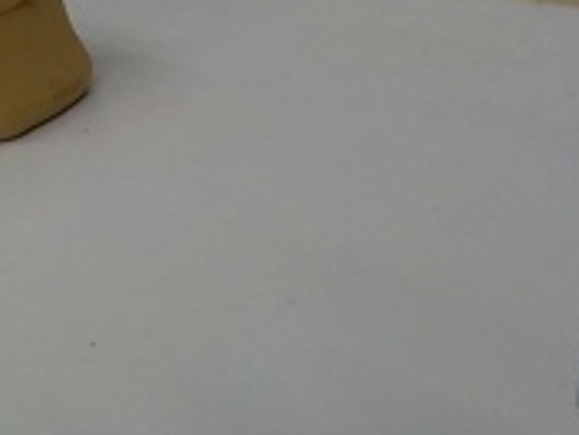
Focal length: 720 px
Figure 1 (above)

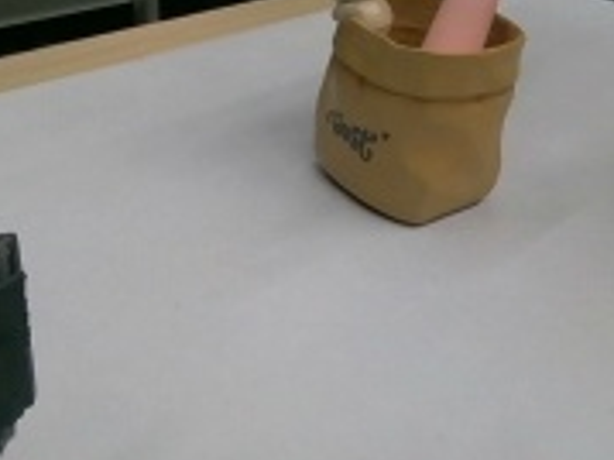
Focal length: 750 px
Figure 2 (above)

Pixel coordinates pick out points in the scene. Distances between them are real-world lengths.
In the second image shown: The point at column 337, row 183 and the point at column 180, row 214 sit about 74mm from each other.
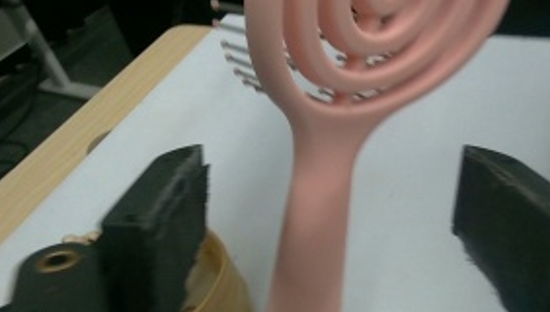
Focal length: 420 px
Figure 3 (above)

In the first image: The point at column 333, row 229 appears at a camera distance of 260mm.
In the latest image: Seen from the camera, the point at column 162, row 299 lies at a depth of 76mm.
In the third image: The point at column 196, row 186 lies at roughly 91mm from the camera.
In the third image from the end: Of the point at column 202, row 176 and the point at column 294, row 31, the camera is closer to the point at column 202, row 176.
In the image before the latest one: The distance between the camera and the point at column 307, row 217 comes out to 315mm.
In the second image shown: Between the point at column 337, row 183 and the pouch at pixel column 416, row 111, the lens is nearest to the pouch at pixel column 416, row 111.
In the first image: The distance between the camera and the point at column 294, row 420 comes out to 200mm.
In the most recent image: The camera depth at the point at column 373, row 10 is 98mm.
